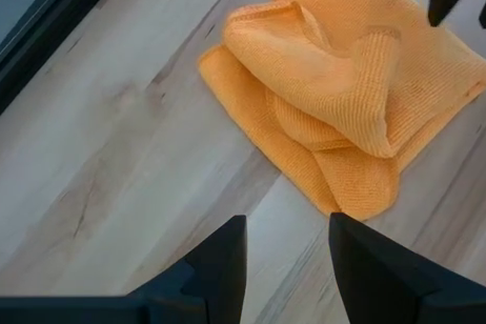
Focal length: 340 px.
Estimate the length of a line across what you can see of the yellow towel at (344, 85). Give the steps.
Actual size ≈ 15.5 cm
Endpoints: (248, 6), (420, 149)
Size in the image = √((420 − 248)² + (149 − 6)²) = 224 px
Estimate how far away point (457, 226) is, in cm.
22.2
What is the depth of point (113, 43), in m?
0.29
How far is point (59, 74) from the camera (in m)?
0.29
